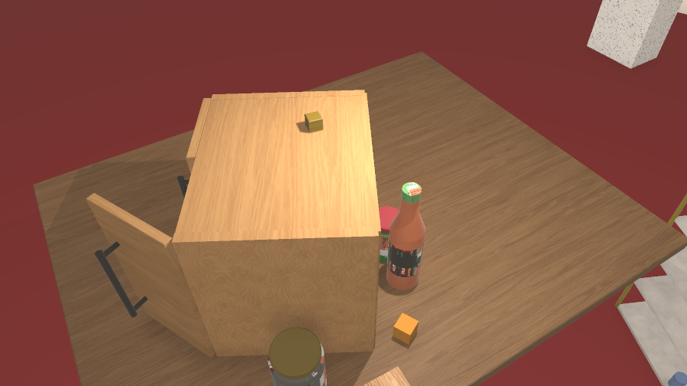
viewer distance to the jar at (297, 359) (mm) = 714
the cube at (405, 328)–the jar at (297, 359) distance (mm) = 212
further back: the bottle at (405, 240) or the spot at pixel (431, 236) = spot at pixel (431, 236)
